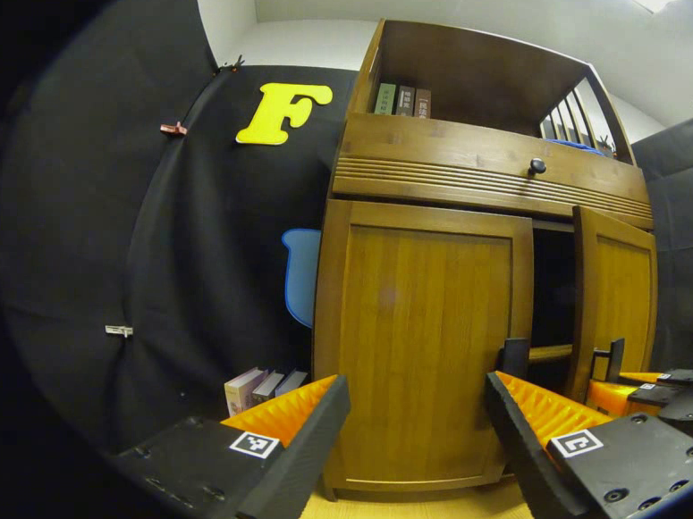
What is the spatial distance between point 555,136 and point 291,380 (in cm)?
105.6

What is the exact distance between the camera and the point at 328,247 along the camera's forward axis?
35.2 centimetres

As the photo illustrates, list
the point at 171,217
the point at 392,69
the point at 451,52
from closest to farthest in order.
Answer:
the point at 451,52, the point at 392,69, the point at 171,217

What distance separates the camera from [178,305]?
76.2cm

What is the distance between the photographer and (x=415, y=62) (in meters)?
0.592

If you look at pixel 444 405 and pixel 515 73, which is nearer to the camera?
pixel 444 405

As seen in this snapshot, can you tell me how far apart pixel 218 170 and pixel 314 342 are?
2.437 ft

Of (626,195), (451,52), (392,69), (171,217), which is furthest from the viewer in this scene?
(171,217)

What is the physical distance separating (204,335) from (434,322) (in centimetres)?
71.2

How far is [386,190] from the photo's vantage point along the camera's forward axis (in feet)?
1.174

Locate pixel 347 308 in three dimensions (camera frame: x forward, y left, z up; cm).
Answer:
(34.6, 0.0, -6.8)

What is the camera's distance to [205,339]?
76.2 cm

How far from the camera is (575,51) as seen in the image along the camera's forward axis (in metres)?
0.898

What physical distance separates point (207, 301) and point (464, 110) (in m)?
1.047

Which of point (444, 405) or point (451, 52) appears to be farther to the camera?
point (451, 52)

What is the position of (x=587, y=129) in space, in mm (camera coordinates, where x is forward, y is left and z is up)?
(467, -597, 384)

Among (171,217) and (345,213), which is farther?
(171,217)

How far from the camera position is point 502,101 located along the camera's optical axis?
2.167 feet

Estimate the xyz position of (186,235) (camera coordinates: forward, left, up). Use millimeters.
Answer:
(785, 501, 72)

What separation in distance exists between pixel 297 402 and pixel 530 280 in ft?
1.108

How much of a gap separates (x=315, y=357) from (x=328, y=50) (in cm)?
133.9

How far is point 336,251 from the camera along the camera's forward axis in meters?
0.352

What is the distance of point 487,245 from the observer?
1.106ft
